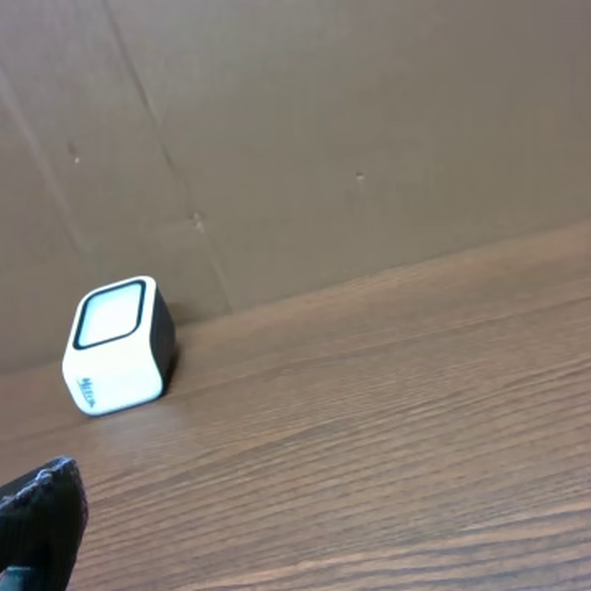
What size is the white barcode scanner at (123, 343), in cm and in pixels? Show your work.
True size ≈ 11.0 cm
Endpoints: (63, 364), (172, 328)
Size in pixels = sqrt((172 - 63)^2 + (364 - 328)^2) = 115 px
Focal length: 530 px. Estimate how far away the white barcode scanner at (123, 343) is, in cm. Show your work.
Depth = focal length * true size / size in pixels = 530 * 11.0 / 115 = 50.7 cm
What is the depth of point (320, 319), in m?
0.577
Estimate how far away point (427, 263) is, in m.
0.627
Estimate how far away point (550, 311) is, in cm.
46.6
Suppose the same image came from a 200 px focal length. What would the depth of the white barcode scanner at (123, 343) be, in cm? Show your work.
Depth = focal length * true size / size in pixels = 200 * 11.0 / 115 = 19.1 cm
